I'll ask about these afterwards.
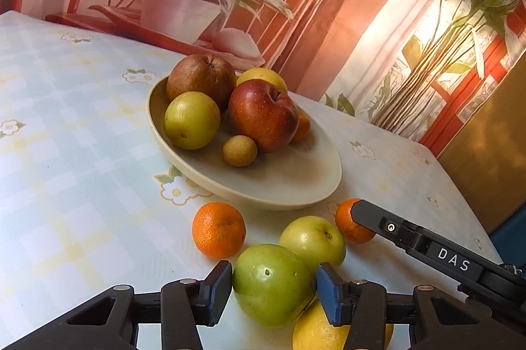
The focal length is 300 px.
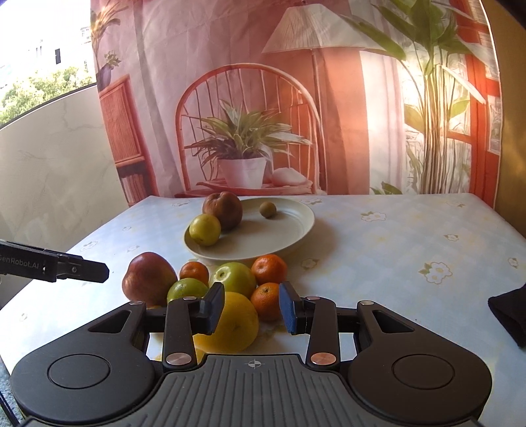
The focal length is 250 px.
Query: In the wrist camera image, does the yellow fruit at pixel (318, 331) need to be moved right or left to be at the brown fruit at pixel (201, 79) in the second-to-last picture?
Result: Left.
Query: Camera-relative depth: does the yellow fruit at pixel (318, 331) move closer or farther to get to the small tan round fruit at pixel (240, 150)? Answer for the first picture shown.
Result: Farther.
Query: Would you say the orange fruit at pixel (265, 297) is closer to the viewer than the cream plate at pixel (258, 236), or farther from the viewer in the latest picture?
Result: Closer.
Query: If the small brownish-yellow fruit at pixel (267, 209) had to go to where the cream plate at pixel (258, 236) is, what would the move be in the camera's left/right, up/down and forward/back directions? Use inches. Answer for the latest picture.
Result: Left 0.6 inches, down 1.7 inches, back 1.8 inches.
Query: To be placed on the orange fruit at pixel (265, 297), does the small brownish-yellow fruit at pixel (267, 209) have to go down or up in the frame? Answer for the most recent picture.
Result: Down.
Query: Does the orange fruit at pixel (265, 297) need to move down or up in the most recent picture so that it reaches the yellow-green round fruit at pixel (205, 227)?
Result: Up.
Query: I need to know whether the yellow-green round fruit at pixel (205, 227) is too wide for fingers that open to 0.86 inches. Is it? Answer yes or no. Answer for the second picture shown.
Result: Yes.
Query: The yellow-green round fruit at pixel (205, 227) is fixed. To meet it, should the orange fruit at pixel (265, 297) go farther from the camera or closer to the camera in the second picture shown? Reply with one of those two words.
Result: Farther.
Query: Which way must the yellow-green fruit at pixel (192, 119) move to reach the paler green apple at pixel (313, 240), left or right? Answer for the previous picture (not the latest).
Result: Right.
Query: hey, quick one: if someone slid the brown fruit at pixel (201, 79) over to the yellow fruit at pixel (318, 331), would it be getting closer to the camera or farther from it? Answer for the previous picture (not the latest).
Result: Closer.
